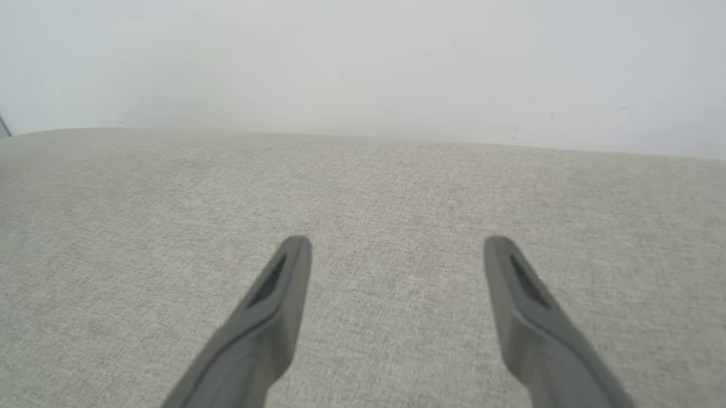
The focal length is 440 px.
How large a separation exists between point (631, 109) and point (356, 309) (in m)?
0.396

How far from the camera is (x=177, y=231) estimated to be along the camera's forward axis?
0.920 ft

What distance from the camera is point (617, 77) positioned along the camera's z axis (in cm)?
42.9

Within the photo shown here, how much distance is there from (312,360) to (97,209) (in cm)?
22.7

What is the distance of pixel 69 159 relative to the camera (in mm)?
435

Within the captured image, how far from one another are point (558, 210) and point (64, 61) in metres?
0.806

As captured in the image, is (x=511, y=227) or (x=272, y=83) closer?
(x=511, y=227)

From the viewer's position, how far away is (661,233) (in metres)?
0.218

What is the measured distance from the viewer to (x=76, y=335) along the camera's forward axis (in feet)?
0.703

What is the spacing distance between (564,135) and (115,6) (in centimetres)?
62.4

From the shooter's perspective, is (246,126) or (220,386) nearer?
(220,386)

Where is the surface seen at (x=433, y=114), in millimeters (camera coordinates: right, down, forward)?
(86, -109, 530)

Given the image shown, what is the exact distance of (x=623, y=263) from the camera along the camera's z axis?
0.201 metres

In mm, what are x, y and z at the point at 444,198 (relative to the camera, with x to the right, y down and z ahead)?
(52, -4, 275)

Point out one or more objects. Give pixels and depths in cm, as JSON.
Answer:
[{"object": "pale wall", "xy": [450, 14], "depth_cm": 46.4}]

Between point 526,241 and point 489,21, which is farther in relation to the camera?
point 489,21

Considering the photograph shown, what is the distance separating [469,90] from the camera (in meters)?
0.498

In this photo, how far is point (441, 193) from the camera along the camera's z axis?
28.0cm
